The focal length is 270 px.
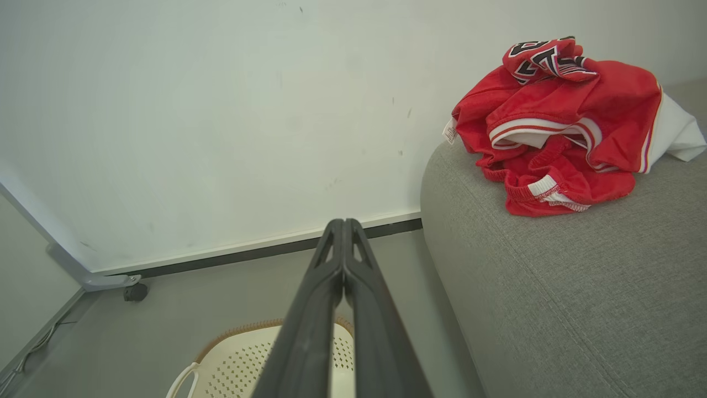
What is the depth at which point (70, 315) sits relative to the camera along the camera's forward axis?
0.783 m

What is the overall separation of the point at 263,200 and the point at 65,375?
69.0 cm

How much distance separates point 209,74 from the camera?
21.95 inches

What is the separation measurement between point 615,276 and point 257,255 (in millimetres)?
822

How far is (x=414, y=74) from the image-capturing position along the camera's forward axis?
561mm

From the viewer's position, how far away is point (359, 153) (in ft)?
2.162

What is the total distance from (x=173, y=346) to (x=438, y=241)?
68.8cm

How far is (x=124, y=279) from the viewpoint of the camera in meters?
0.796

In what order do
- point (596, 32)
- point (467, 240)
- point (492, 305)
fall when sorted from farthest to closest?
1. point (596, 32)
2. point (467, 240)
3. point (492, 305)

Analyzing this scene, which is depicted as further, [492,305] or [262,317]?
[262,317]

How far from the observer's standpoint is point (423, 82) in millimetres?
569

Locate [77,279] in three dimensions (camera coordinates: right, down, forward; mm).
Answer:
(-857, 179, 781)

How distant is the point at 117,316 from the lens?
777 mm

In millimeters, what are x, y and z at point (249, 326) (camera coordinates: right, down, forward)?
(-201, 198, 502)

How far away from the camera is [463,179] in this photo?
39.7cm

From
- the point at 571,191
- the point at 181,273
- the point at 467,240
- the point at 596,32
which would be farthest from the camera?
the point at 181,273

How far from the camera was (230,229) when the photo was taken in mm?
783

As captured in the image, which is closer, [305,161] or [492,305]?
[492,305]

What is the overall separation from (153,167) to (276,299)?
467mm

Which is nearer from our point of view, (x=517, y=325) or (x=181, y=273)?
(x=517, y=325)

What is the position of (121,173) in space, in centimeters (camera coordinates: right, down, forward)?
(-61.2, -12.7, 67.9)

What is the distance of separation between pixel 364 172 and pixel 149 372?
2.321 ft

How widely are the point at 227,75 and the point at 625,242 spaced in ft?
2.270
